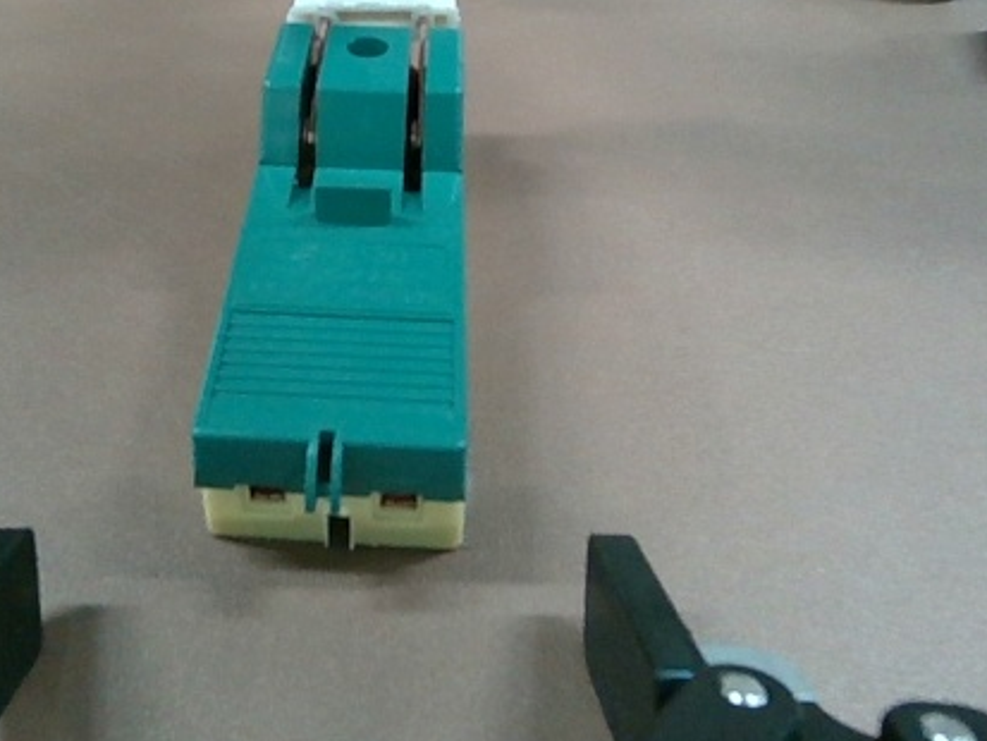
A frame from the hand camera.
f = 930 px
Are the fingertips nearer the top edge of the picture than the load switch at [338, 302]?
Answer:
No.
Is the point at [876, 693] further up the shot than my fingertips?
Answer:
No.
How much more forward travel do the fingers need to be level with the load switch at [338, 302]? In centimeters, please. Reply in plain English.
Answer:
The fingertips would draw even with the load switch at [338, 302] after a forward move of 0.5 centimeters.
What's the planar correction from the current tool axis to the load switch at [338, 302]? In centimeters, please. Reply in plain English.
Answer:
The sideways and vertical offset from the gripper's axis to the load switch at [338, 302] is 0.4 centimeters to the right and 5.0 centimeters up.
